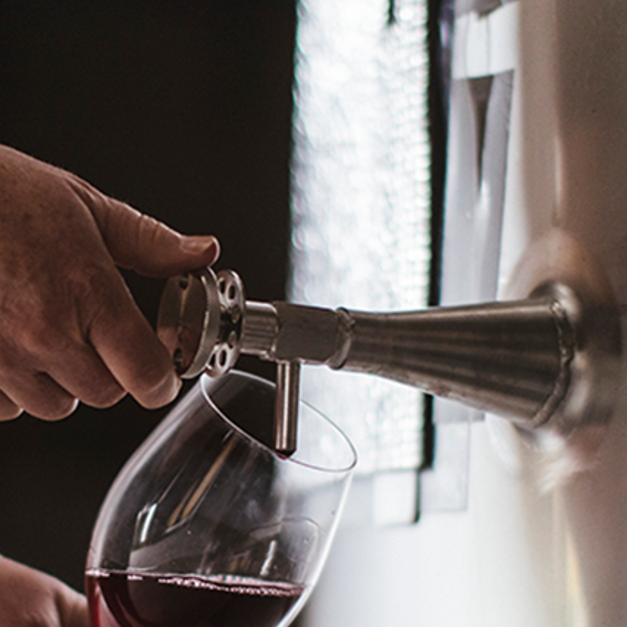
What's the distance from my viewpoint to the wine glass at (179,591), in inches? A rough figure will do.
28 inches
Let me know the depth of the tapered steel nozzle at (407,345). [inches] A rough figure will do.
27 inches
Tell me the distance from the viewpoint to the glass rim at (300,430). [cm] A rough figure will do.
74 centimetres
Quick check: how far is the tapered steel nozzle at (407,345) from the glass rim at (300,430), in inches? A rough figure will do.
3 inches
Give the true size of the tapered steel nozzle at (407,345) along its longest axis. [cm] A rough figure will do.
16 centimetres
